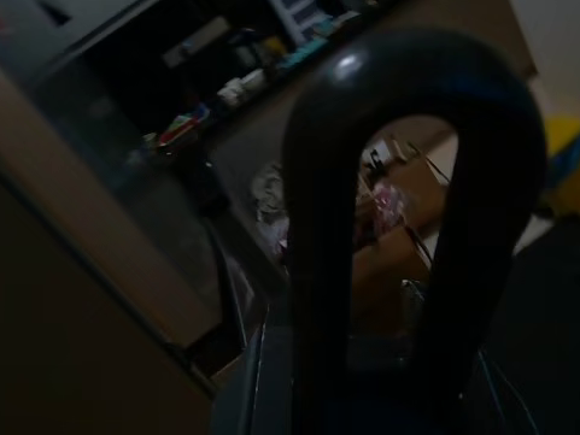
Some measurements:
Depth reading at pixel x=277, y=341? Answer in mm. approx. 77 millimeters
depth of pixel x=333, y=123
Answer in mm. approx. 59 millimeters
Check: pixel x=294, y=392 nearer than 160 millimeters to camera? yes
